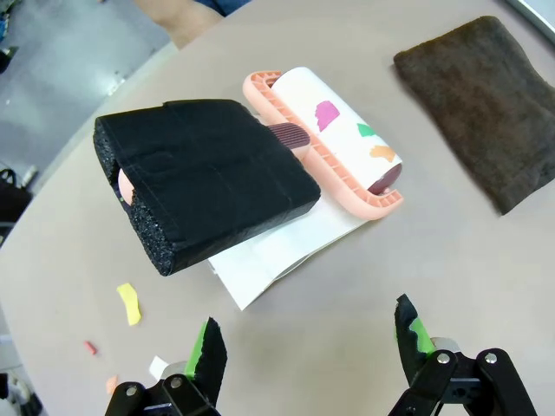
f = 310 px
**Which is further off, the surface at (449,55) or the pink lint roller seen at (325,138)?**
the surface at (449,55)

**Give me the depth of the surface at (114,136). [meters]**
0.117 meters

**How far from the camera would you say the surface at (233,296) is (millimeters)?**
240 millimeters

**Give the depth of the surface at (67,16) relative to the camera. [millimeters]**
933 millimeters

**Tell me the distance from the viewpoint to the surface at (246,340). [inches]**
9.4 inches

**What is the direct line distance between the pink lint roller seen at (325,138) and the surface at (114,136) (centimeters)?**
12.8 centimeters

